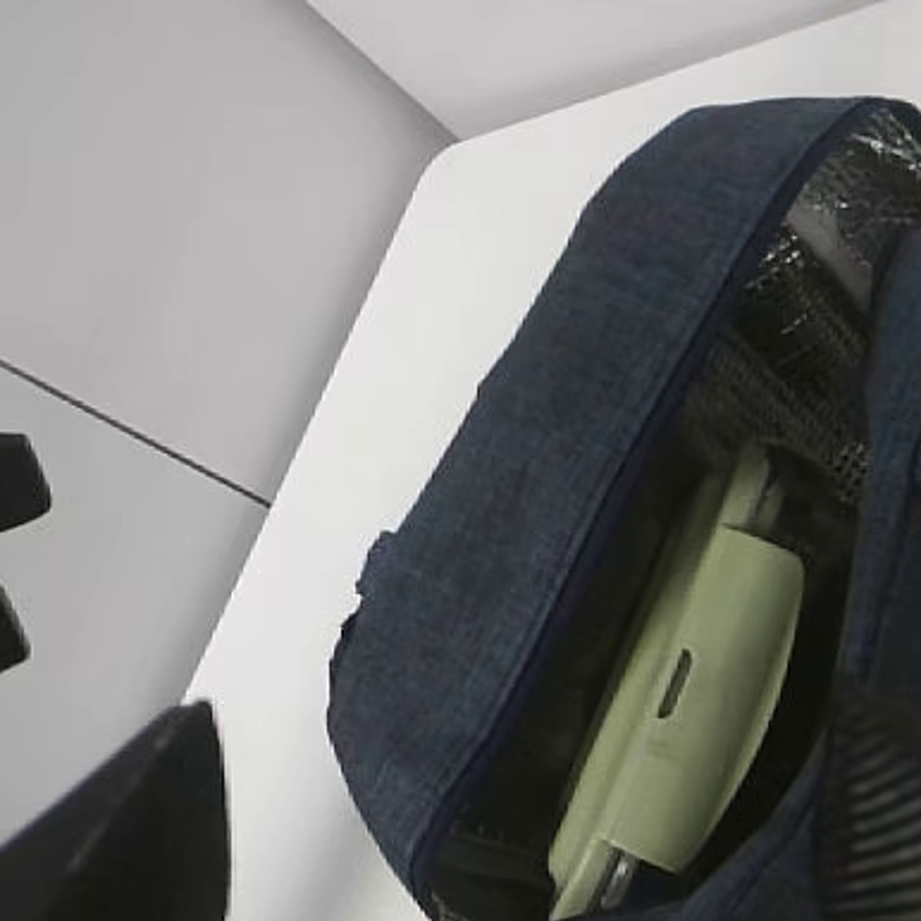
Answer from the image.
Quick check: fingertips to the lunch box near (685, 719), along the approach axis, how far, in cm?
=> 15.0
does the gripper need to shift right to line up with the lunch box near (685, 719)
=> Yes
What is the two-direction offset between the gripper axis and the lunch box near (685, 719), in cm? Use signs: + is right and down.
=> (4.4, 9.4)
